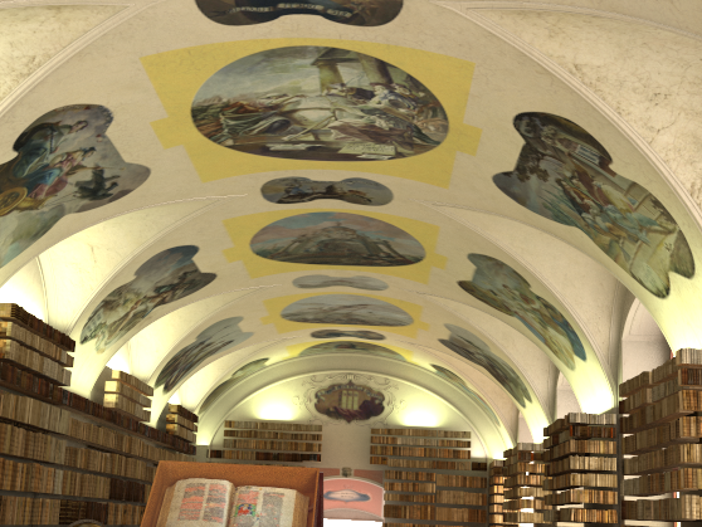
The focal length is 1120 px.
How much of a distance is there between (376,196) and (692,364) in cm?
819

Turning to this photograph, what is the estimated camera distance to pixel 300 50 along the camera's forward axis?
47.3 ft

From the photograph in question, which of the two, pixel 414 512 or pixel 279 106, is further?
pixel 414 512

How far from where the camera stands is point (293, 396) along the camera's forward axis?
39293 mm

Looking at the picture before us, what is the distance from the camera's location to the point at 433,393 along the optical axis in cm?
3917

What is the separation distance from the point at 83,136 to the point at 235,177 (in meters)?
4.11

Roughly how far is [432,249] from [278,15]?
10.6 metres

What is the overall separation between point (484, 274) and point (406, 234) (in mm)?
2003

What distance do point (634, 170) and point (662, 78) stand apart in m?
1.66

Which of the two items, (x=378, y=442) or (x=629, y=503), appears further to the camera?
(x=378, y=442)

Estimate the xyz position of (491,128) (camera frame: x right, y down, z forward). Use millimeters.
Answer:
(1960, -1889, 15798)

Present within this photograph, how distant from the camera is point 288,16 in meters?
13.5

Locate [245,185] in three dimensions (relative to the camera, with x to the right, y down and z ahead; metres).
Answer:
(-1.88, -1.39, 19.85)

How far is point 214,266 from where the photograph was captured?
2466 centimetres

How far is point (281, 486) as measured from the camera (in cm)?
837

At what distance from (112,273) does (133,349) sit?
8199mm

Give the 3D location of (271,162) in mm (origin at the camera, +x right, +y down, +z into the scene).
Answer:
(-1354, -1702, 18813)

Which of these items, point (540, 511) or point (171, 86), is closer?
point (171, 86)

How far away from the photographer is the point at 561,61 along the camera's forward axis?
1309 cm

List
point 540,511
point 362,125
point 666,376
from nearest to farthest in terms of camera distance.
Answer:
point 666,376, point 362,125, point 540,511

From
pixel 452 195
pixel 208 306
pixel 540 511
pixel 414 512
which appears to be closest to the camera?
pixel 452 195

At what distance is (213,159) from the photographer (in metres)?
18.2

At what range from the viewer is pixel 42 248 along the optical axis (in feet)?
59.8
